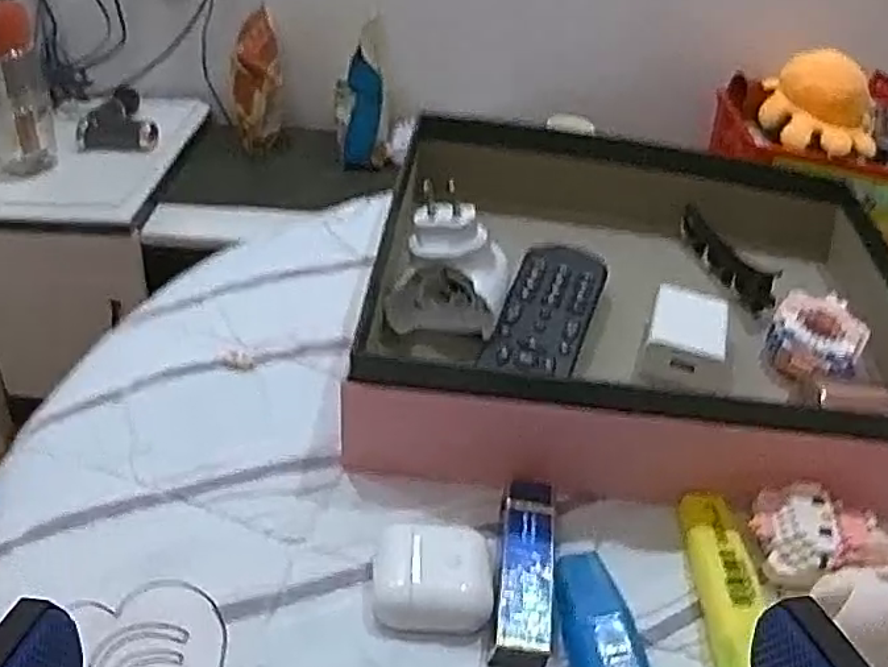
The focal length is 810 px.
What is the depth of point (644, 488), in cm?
32.0
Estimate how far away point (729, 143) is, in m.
1.143
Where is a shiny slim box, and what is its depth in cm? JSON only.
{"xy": [526, 591], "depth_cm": 27.5}
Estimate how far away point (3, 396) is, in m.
1.236
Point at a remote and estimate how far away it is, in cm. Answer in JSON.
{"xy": [547, 309], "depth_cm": 38.5}
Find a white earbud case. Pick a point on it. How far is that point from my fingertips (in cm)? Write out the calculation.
Where the fingertips would meet: at (407, 582), depth ≈ 13.1 cm
White earbud case: at (428, 578), depth ≈ 27.2 cm
Forward = object depth - fingertip depth = 27.2 - 13.1 = 14.1 cm
Right of the fingertips ≈ 0.7 cm
Down from the fingertips ≈ 3.6 cm
Total distance = √(forward² + right² + down²) = √(14.1² + 0.7² + 3.6²) = 14.6 cm
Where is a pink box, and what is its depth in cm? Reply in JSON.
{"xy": [639, 443], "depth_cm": 30.5}
